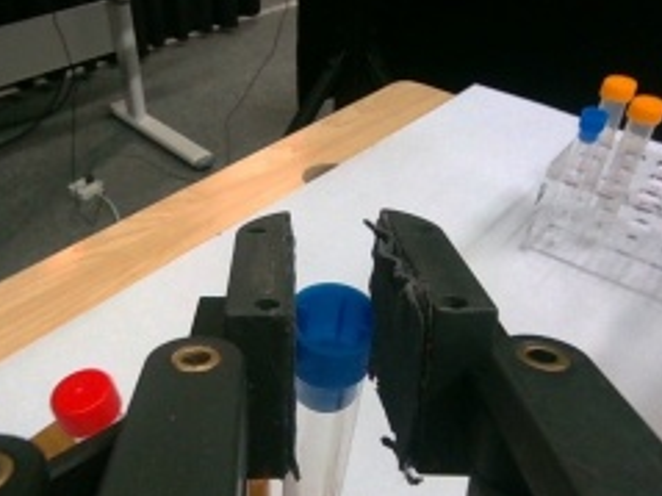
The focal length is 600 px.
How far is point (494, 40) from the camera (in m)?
1.219
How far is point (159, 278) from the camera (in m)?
0.442
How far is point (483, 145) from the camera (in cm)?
59.4
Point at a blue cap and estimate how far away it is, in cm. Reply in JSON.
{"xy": [336, 320], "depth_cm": 9.2}
